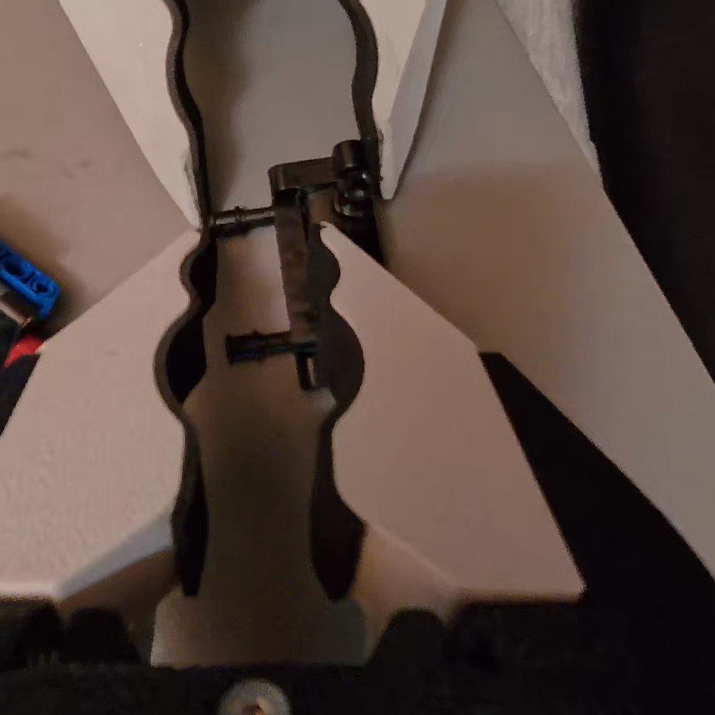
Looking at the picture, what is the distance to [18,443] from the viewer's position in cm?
7.5

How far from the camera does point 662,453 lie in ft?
0.516

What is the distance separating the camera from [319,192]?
0.501 ft

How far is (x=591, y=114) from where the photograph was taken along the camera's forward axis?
204 millimetres

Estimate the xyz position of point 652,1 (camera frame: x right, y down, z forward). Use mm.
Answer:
(83, -104, 184)

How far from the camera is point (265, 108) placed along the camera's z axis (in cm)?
15.7

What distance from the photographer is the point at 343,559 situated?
76 millimetres

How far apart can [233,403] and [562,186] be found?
0.100 meters

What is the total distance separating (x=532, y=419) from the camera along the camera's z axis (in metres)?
0.090

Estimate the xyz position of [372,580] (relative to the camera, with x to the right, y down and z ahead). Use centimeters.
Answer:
(0.1, 2.5, 7.4)

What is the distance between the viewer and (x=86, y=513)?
2.70 inches

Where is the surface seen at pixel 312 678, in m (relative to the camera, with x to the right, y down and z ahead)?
(-0.005, 0.027, 0.056)

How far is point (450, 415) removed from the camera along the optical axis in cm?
8.9
